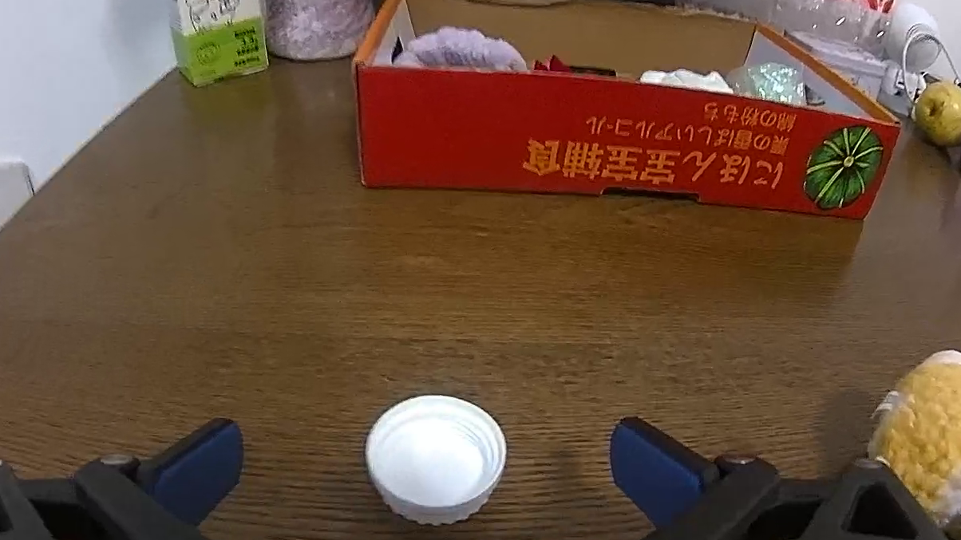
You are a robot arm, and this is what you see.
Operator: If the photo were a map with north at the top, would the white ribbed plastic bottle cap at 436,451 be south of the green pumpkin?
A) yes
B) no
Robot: A)
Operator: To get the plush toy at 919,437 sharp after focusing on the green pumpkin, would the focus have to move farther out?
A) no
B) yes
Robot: A)
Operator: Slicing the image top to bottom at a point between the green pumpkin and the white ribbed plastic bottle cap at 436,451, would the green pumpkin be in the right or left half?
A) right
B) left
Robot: A)
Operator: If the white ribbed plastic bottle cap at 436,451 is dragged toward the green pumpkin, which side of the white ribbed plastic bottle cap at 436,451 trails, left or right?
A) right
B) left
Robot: B)
